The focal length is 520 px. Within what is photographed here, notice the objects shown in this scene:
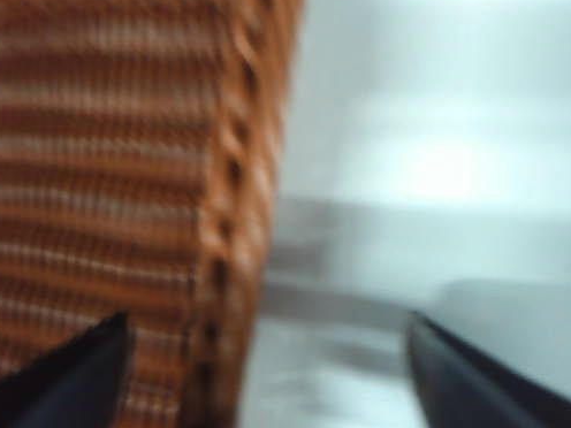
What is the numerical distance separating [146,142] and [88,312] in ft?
0.218

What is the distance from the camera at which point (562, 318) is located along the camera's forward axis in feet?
0.484

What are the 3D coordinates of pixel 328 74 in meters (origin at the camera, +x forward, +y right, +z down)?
(0.179, 0.015, -0.048)

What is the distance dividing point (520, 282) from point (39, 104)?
0.607ft

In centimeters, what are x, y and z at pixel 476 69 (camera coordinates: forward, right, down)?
(16.3, 5.8, -4.4)

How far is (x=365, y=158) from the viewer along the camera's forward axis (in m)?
0.172

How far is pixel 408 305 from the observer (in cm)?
16.2

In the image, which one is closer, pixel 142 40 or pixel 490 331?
pixel 490 331

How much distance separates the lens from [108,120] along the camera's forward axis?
19.4cm

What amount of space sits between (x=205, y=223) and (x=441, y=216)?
75mm

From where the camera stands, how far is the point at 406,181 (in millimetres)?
166

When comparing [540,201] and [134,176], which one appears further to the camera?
[134,176]

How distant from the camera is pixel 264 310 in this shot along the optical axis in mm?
178

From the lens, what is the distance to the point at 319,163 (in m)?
0.177

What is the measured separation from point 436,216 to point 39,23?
171 mm

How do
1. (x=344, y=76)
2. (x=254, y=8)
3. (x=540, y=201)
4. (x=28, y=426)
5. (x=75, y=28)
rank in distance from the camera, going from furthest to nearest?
(x=75, y=28)
(x=344, y=76)
(x=540, y=201)
(x=254, y=8)
(x=28, y=426)

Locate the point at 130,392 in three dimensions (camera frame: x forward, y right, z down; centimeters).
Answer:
(18.1, -5.5, 6.3)

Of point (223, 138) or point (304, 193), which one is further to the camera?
point (304, 193)

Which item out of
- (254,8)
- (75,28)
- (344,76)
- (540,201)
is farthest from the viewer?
(75,28)

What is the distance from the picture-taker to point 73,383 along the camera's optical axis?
95 mm

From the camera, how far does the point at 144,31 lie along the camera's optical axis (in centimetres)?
19.2

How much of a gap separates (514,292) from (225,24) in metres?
0.128

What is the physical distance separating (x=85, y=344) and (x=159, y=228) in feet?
0.263
